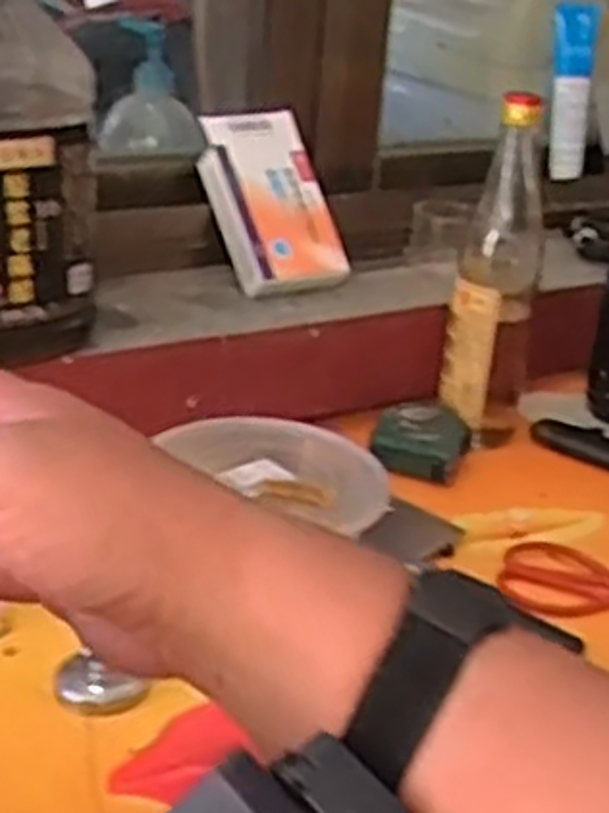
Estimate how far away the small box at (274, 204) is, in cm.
93.1
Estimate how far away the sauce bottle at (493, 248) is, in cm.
90.6
